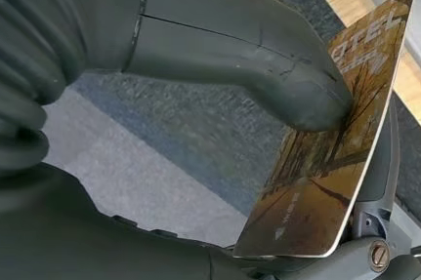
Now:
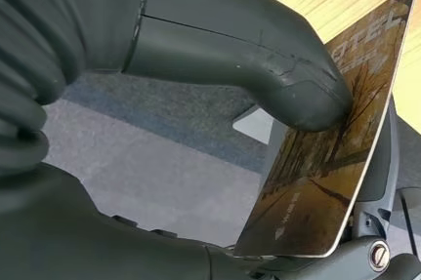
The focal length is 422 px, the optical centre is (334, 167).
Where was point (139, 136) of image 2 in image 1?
[226, 211]
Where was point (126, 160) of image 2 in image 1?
[207, 230]
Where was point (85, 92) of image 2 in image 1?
[193, 161]
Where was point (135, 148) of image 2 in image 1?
[219, 222]
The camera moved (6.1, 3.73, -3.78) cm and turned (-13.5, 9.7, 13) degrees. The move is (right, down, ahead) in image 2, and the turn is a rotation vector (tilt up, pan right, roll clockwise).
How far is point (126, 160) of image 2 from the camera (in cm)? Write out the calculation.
Match in image 1: (207, 230)
Lens distortion: small
With the camera's turn undone = (207, 230) rotated by (13.5, -9.7, -13) degrees = (135, 168)
Parallax in x = 135 - 126 = 9 px, too small to triangulate
Depth by eye ≈ 173.7 cm
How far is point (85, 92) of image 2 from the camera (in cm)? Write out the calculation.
Match in image 1: (193, 161)
Lens distortion: small
With the camera's turn undone = (193, 161) rotated by (13.5, -9.7, -13) degrees = (94, 100)
Parallax in x = 94 - 85 = 9 px, too small to triangulate
Depth by eye ≈ 137.5 cm
